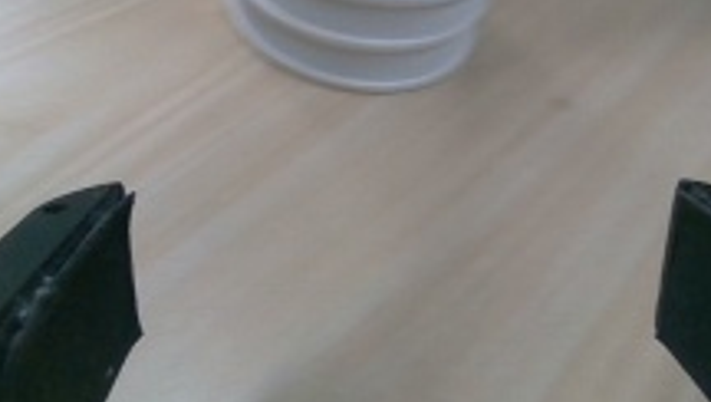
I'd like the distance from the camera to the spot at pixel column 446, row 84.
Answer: 21.5cm
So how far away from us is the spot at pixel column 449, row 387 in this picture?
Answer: 15.3cm
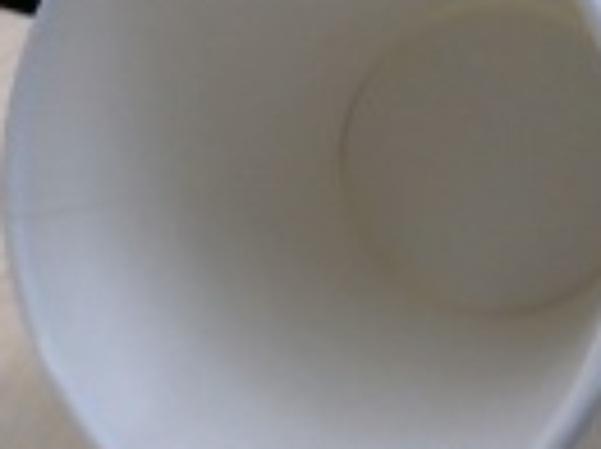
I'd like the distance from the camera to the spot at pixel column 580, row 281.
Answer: 17.3cm
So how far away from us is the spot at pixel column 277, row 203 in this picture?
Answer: 16.5cm
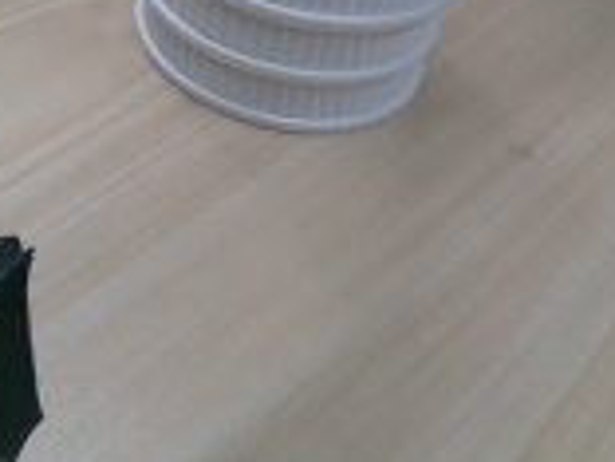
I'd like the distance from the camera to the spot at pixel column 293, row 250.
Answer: 18.6cm
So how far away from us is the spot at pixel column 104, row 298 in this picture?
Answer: 16.6cm
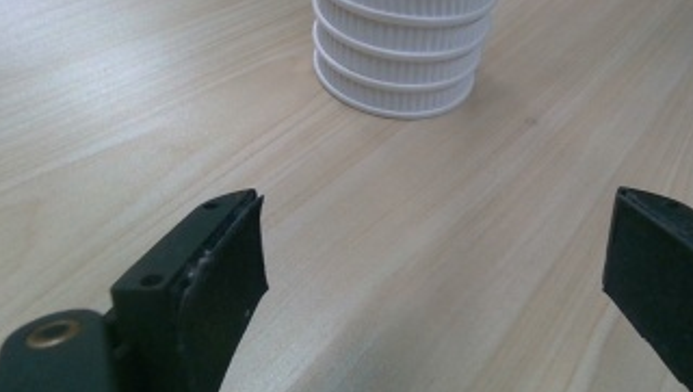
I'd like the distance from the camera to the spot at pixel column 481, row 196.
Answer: 18.1cm
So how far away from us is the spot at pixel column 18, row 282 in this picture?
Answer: 15.2cm
